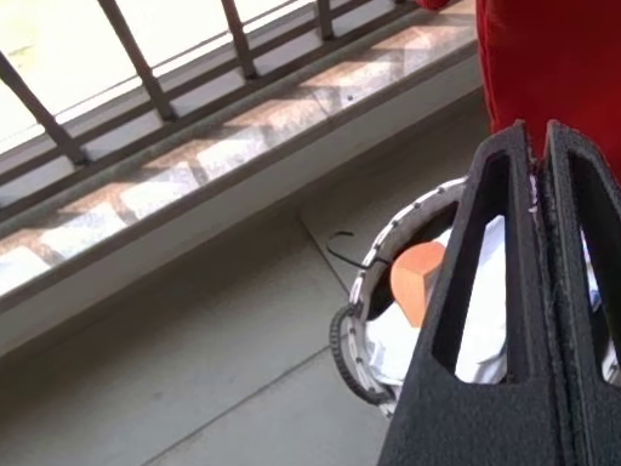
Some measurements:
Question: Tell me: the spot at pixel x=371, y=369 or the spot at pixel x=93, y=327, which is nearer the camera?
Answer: spot at pixel x=371, y=369

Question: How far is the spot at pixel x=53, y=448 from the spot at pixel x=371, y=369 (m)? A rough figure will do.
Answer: 0.6

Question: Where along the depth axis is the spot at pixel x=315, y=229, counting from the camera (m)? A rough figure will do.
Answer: 1.5

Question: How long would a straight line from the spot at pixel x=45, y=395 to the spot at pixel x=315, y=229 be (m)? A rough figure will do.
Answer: 0.5

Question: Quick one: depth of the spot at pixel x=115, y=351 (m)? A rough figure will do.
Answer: 1.4

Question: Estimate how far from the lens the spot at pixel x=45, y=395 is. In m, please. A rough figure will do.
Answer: 1.4

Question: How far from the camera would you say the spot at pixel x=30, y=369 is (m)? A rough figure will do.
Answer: 1.4

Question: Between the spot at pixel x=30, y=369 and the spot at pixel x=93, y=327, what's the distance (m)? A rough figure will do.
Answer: 0.1

